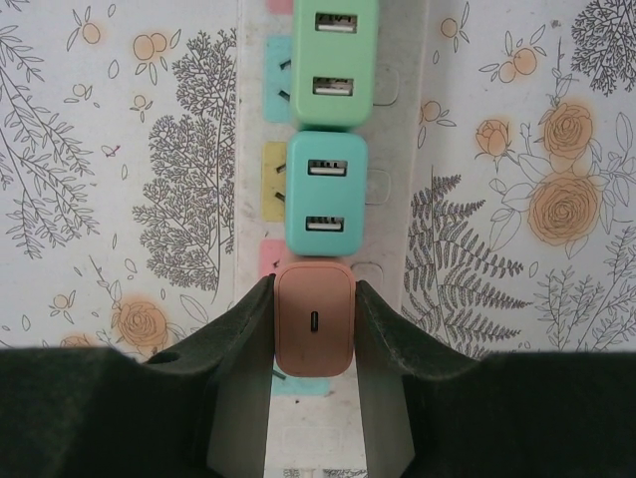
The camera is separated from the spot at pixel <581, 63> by 19 centimetres.
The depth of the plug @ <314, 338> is 13 centimetres.
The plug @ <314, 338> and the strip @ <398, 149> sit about 9 centimetres from each other.
